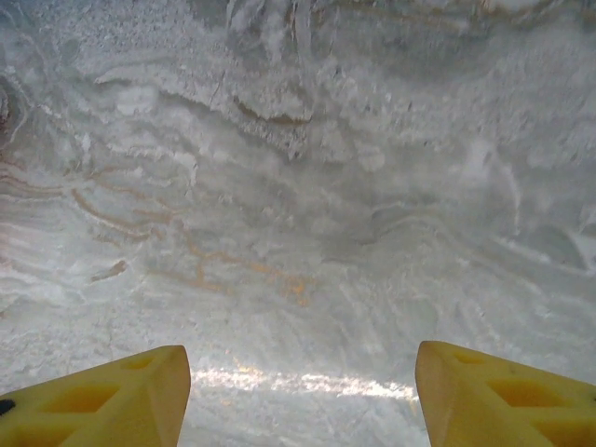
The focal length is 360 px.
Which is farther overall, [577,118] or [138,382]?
[577,118]

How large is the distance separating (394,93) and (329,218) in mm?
64

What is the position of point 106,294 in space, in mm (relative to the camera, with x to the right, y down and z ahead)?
(-104, 38, 196)

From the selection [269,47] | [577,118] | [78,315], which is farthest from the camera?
[78,315]

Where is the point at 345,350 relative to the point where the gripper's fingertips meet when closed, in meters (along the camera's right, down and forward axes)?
(0.021, 0.024, 0.077)

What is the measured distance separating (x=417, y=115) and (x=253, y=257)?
10.1 cm

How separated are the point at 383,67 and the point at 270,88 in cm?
5.3

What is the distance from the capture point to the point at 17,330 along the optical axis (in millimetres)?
208

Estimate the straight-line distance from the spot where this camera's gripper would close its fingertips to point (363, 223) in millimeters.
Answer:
88

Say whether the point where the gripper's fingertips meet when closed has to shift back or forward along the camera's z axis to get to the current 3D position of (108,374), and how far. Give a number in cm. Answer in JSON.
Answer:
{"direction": "back", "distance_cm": 1.9}

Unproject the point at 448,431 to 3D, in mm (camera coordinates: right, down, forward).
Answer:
(32, 44, 76)

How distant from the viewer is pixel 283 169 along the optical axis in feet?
0.574

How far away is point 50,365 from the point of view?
0.670 ft

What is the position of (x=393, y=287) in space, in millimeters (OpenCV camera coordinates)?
(43, 29, 166)

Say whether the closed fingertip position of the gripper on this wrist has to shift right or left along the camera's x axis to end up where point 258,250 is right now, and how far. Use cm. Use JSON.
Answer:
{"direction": "left", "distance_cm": 2.1}

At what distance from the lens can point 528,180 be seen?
15.3cm

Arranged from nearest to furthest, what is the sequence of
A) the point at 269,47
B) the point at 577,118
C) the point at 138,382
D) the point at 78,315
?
the point at 138,382 < the point at 577,118 < the point at 269,47 < the point at 78,315

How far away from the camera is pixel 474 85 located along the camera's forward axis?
0.515 feet

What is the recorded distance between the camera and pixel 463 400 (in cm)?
6.9

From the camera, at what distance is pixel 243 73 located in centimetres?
17.8

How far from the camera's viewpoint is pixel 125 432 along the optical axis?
63 millimetres

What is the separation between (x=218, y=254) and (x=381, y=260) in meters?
0.080

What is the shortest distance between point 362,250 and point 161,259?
0.103 meters

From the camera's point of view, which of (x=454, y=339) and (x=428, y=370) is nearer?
(x=428, y=370)

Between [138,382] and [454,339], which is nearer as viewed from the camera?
[138,382]

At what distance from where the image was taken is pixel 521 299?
0.155 metres

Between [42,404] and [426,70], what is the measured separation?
0.173 metres
